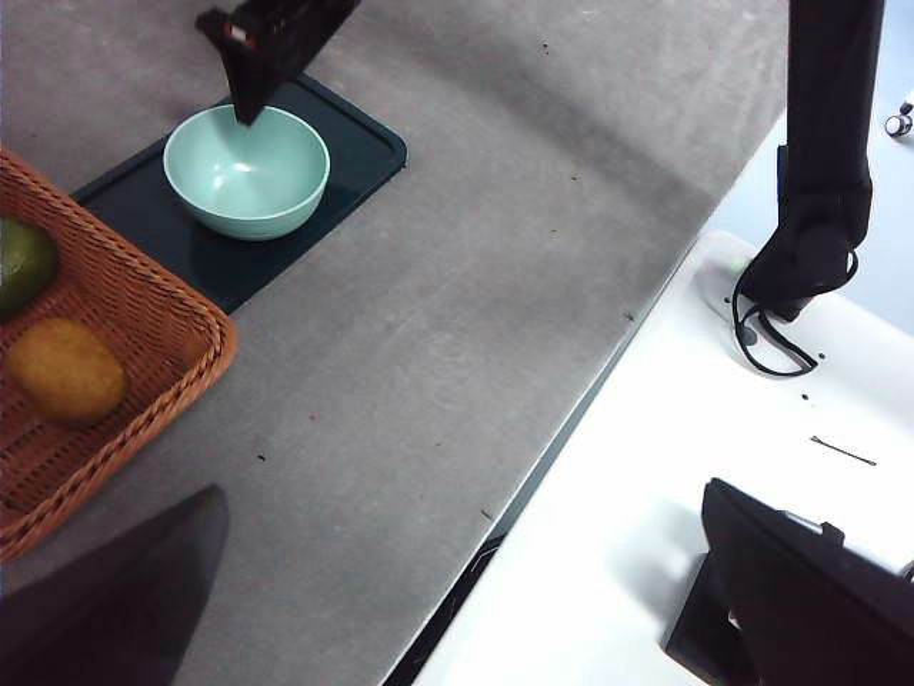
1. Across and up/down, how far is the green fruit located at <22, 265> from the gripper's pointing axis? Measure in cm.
Move the gripper 29.3 centimetres to the left and 2.9 centimetres down.
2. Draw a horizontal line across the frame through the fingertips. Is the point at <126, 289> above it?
Yes.
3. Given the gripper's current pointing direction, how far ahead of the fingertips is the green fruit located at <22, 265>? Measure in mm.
Roughly 312 millimetres ahead of the tips.
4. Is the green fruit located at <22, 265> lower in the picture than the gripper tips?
No.
